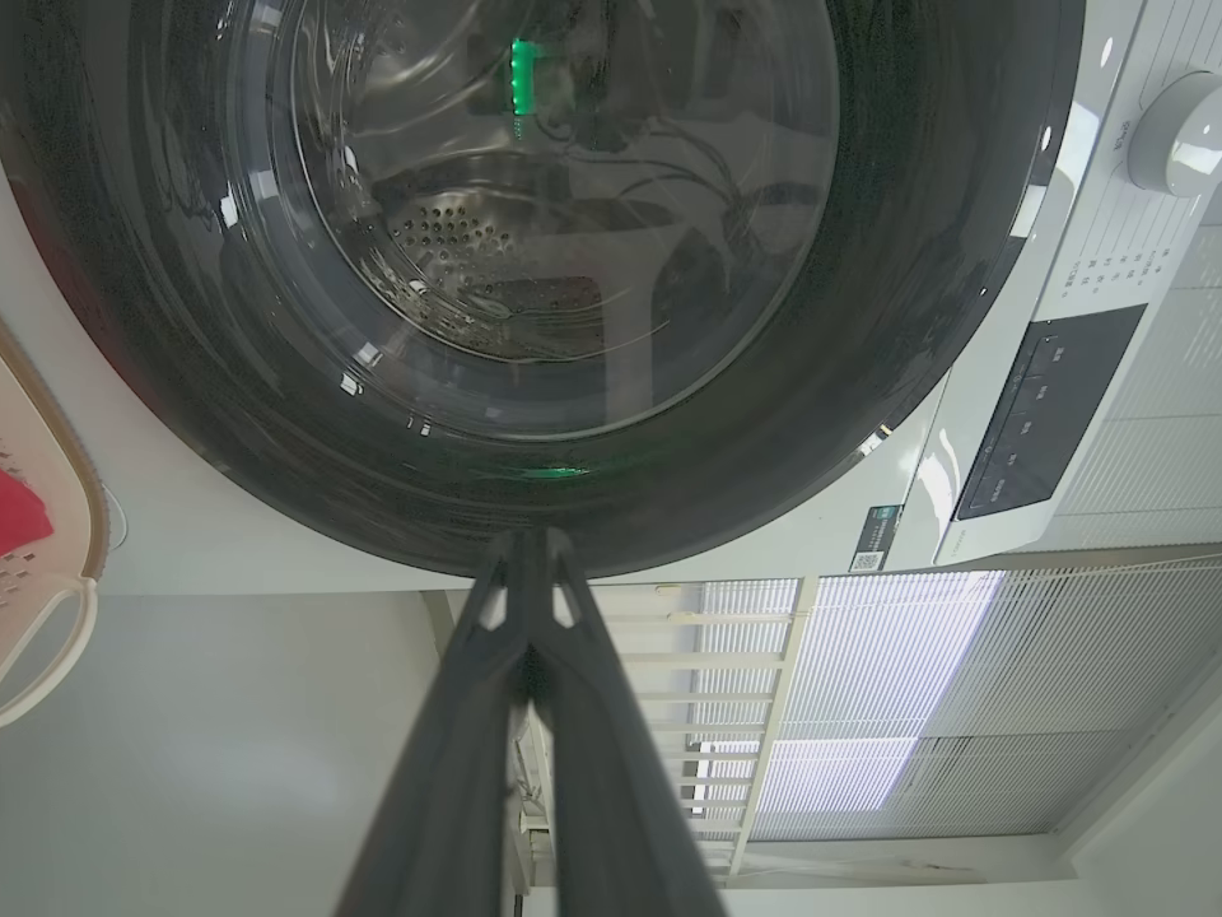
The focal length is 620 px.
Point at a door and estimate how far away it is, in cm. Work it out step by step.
Position in the image: (94, 256)
Endpoints: (60, 288), (985, 288)
Size in pixels = 985 - 60 = 925 px
Actual size ~ 48.0 cm
Distance from the camera = focal length * actual size / size in pixels = 620 * 48.0 / 925 = 32.2 cm
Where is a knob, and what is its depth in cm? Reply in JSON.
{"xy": [1190, 126], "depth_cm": 28.8}
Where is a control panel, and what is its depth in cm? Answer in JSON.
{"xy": [1050, 406], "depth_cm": 39.8}
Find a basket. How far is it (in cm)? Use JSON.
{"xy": [69, 510], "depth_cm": 42.0}
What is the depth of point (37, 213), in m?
0.308
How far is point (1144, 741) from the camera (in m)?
2.019
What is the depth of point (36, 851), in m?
0.502
